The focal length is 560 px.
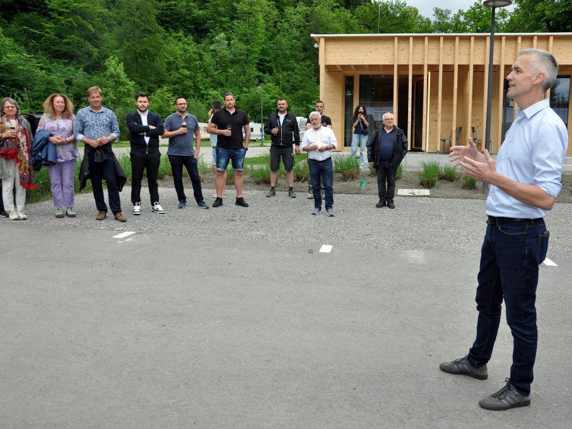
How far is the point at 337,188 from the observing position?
1354 cm

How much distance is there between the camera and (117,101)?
59.1 meters

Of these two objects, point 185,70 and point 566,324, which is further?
point 185,70

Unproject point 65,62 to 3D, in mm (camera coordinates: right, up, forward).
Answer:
(-24505, 16905, 63266)

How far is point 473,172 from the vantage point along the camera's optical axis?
308 centimetres

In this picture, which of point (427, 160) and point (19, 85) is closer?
point (427, 160)

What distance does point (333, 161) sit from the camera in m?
15.4

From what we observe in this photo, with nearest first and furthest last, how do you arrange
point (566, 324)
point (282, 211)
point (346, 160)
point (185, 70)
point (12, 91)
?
point (566, 324)
point (282, 211)
point (346, 160)
point (12, 91)
point (185, 70)

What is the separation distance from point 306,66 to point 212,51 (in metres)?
13.1

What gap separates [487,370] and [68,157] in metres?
7.80

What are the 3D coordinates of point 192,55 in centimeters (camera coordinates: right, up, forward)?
(-1233, 2099, 7471)

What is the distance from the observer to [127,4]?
6876 centimetres

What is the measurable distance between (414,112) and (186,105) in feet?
45.1

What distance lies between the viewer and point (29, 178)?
9613 millimetres

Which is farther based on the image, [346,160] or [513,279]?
[346,160]

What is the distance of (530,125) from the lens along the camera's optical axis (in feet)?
10.1

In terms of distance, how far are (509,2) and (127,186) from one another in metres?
10.1

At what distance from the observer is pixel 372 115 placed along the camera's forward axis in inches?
865

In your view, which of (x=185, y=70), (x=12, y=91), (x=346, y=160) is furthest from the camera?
(x=185, y=70)

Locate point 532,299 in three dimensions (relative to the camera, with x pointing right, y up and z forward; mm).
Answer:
(1415, -490, 3190)

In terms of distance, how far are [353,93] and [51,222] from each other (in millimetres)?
14990

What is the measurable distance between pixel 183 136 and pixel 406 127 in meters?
13.9

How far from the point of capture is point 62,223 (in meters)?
9.15
